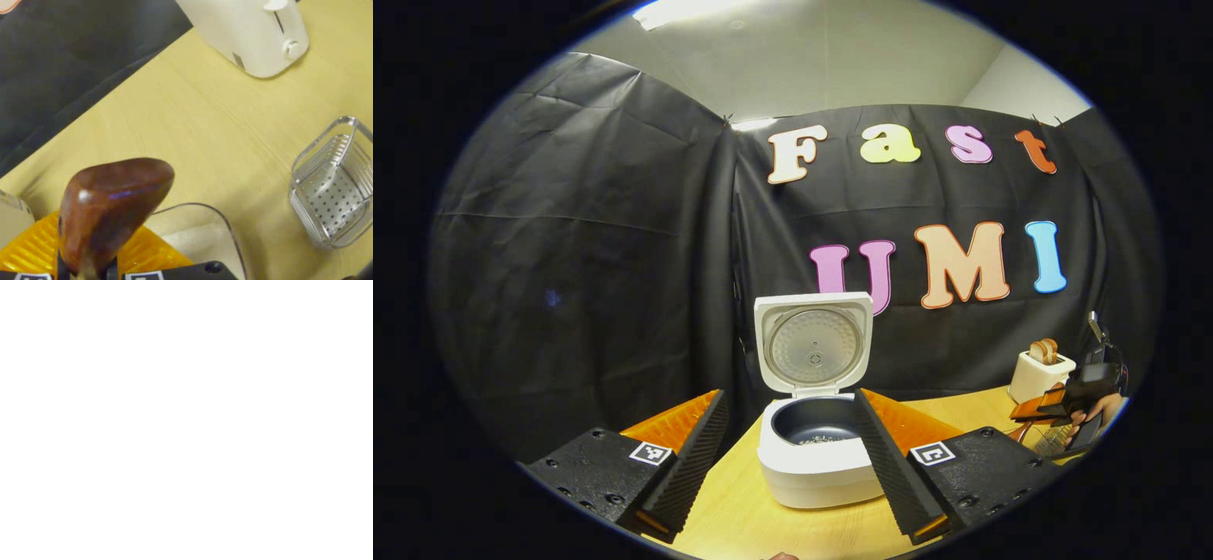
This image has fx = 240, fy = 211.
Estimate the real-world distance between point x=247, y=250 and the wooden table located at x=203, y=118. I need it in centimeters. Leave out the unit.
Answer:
23.2
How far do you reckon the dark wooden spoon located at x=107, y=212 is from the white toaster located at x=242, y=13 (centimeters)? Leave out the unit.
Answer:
28.1
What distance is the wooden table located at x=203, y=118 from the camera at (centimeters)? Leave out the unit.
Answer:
37.6
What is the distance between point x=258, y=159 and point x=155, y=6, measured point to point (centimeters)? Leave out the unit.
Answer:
50.1
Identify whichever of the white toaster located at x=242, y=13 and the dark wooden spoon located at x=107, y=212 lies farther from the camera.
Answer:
white toaster
